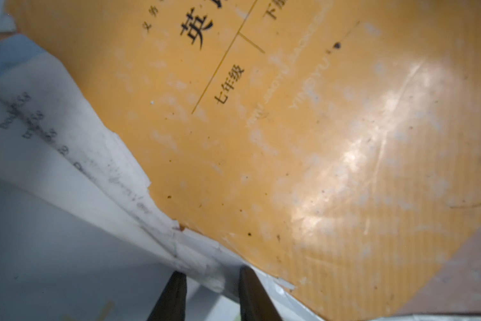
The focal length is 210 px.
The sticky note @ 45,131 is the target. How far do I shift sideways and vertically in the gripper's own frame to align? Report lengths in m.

The sideways and vertical offset from the gripper's axis to the sticky note @ 45,131 is 0.064 metres left and 0.055 metres up.

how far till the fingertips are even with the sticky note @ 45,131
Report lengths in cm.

1.1 centimetres or so.

